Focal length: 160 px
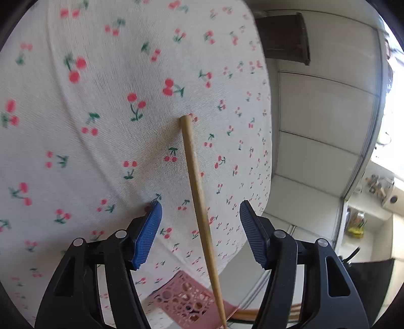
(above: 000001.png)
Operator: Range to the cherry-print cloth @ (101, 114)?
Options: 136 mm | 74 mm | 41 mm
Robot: 74 mm
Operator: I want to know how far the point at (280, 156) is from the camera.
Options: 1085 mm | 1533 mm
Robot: 1085 mm
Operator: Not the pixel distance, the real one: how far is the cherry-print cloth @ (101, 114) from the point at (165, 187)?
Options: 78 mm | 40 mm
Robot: 78 mm
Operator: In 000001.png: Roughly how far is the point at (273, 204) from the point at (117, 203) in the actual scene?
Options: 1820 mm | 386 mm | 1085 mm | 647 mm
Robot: 1085 mm
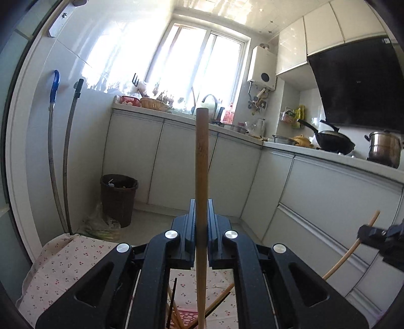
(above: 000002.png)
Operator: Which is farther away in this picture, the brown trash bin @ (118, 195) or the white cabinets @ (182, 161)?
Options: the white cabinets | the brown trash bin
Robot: the white cabinets
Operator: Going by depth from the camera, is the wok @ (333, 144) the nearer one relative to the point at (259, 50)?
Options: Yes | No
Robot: Yes
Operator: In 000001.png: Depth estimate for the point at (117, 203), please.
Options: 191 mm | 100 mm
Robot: 100 mm
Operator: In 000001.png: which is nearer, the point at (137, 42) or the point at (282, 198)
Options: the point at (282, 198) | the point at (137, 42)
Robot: the point at (137, 42)
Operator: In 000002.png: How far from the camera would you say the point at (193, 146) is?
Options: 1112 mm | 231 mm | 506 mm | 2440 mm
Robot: 1112 mm
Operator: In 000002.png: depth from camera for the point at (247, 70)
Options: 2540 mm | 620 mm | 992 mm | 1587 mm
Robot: 1587 mm
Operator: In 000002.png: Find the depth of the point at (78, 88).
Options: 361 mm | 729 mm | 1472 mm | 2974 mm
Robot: 361 mm
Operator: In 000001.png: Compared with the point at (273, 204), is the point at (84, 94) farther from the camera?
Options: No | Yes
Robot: No
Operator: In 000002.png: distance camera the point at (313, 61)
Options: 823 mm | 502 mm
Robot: 823 mm
